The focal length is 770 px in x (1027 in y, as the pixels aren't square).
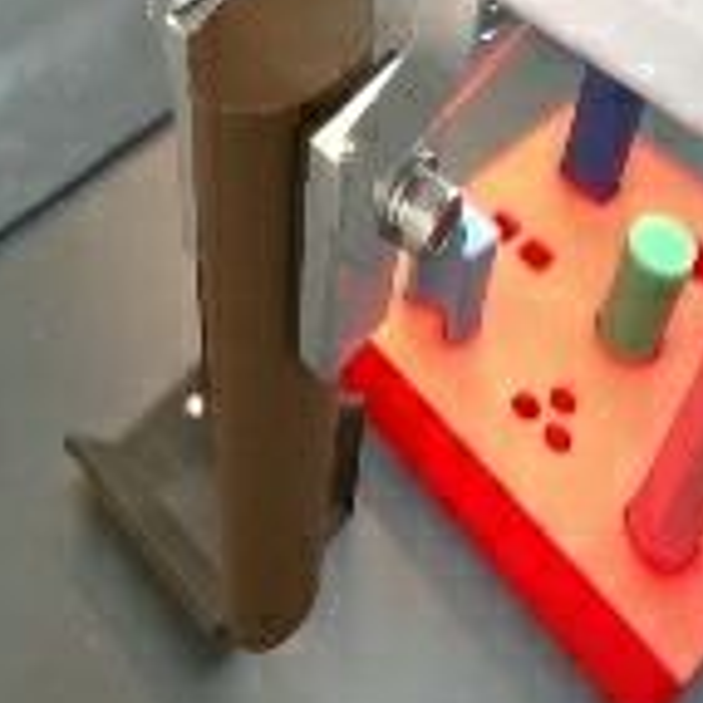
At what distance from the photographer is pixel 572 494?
1.274 feet

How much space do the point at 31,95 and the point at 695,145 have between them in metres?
0.496

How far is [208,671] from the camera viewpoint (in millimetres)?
375

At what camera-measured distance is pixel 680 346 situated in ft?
1.462

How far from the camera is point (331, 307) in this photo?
5.02 inches

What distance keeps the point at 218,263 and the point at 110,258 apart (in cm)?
41.2

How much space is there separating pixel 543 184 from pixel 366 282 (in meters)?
0.405

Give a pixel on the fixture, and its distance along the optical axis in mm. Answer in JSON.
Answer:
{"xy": [164, 494], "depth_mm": 417}

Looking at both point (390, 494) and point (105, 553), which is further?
point (390, 494)

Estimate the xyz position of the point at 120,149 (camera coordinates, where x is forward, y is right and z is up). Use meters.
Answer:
(0.574, -0.176, 0.116)

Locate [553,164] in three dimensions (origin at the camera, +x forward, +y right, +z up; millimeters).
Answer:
(519, 127, 89)

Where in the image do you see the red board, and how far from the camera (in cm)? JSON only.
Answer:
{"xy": [567, 528], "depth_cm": 37.7}

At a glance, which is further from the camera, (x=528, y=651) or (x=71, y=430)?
(x=71, y=430)

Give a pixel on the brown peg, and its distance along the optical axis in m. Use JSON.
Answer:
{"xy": [263, 380], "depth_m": 0.150}

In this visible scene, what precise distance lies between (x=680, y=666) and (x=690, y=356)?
144mm

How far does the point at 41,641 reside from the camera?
0.373 meters

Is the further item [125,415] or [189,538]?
[125,415]

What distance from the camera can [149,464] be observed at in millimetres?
426

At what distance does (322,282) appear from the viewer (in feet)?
0.409

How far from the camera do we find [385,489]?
1.443ft
